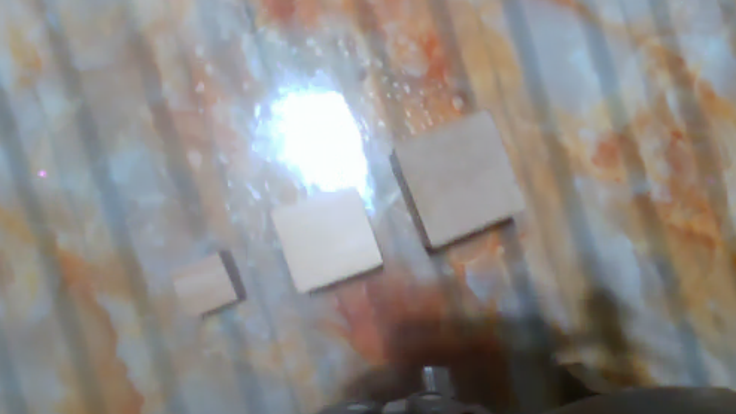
[request] How far is the spot at (164, 384) from me, looking through this camera in centimeters? Answer in JSON.
[reply] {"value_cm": 42}
[request] how far away is the spot at (511, 271) from the camera in this shot
[centimeters] Answer in JSON.
[reply] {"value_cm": 42}
[request] Based on this photo, what's the distance between the spot at (526, 70) and the spot at (142, 252) in centimeters? Answer in JSON.
[reply] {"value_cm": 26}
[request] what's the real distance the spot at (572, 356) to the spot at (164, 384)
[centimeters] Answer in JSON.
[reply] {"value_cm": 25}
